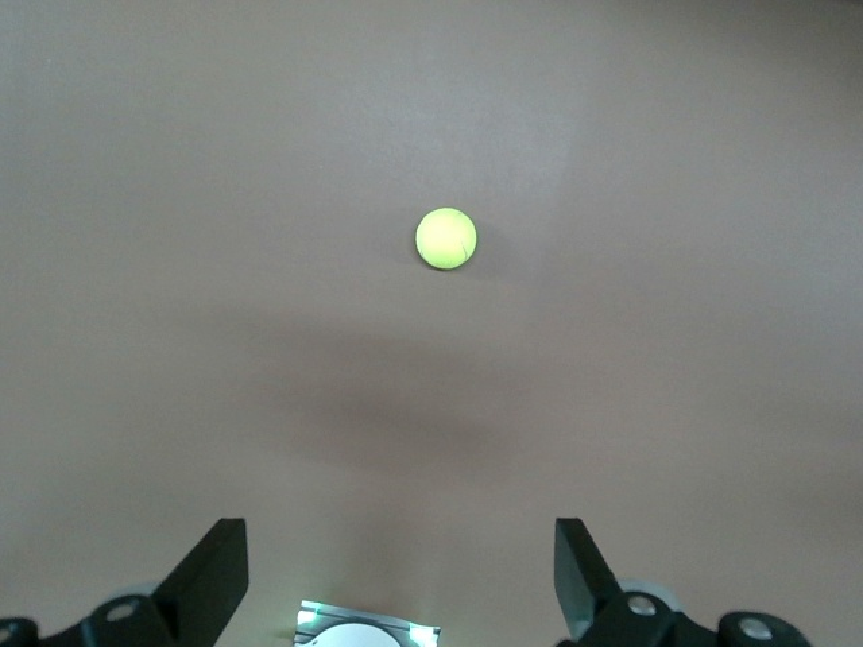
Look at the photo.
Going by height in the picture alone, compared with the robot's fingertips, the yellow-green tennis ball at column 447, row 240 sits higher.
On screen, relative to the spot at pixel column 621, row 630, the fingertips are higher.
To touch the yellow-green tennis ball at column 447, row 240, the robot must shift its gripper 2.2 centimeters to the right, 12.2 centimeters up and 40.5 centimeters forward.
